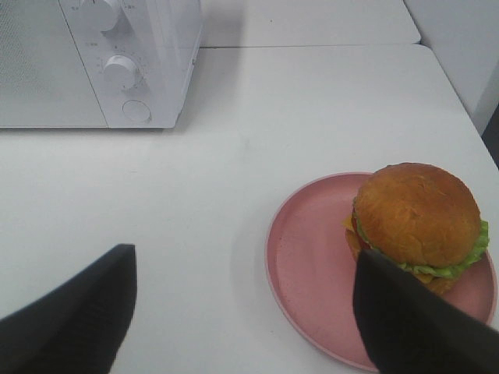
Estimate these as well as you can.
How far do the fingertips need to slide left or right to match up with the pink round plate at [312, 258]? A rough figure will do. -> right 7cm
What is the fingertip distance to the burger at [417, 219]? A rough figure will do. -> ~23cm
camera to the pink round plate at [312, 258] distance pls
A rough figure will do. -> ~39cm
